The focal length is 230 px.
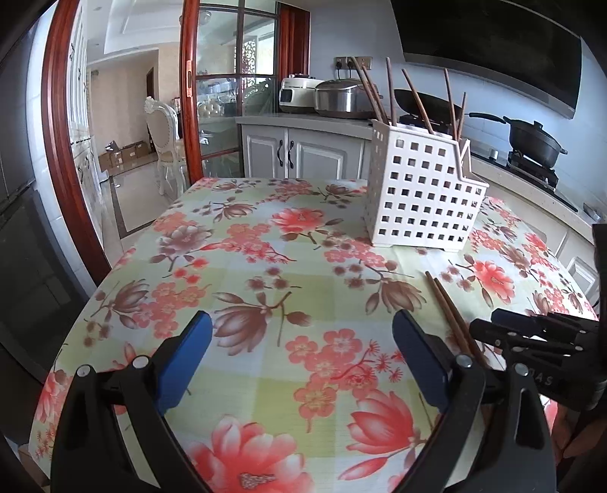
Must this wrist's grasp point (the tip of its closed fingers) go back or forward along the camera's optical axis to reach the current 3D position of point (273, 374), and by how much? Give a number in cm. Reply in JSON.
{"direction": "forward", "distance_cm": 2.4}

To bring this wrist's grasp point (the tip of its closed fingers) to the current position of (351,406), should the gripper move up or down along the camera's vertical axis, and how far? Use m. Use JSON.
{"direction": "down", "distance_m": 0.075}

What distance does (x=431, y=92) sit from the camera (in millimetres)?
864

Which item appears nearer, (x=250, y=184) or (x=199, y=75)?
(x=250, y=184)

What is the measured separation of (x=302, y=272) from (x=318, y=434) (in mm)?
162

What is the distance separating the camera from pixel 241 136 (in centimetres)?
119.5

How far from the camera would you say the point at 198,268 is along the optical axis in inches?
9.72

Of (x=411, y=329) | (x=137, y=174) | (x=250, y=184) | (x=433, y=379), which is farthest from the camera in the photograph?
(x=137, y=174)

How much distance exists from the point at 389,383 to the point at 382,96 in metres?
1.309

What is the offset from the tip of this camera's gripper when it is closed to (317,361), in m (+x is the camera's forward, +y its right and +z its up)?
(0.035, 0.012, -0.051)

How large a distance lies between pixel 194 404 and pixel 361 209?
1.142 feet

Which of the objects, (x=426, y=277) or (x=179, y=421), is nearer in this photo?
(x=179, y=421)

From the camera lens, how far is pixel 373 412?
0.424 feet

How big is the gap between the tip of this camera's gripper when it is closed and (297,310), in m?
0.079

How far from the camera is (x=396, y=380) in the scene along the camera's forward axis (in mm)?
149

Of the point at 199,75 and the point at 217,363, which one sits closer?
the point at 217,363

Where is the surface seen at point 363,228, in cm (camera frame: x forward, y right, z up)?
(32.3, 8.5, 2.9)

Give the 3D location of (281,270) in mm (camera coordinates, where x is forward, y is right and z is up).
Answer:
(250, -22, -22)

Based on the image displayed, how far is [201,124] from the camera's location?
113.5 centimetres

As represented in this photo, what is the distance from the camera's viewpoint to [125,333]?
16.6 centimetres

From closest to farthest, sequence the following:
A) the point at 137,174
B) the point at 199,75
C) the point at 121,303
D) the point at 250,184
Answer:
1. the point at 121,303
2. the point at 250,184
3. the point at 199,75
4. the point at 137,174

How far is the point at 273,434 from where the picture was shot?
0.117 metres

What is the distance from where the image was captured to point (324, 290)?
0.227 metres

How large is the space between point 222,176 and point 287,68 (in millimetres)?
888

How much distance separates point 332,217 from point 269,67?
5.022ft

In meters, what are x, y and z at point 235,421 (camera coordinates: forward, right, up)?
(0.122, -0.046, -0.116)

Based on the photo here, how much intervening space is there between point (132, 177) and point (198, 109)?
2.996 m
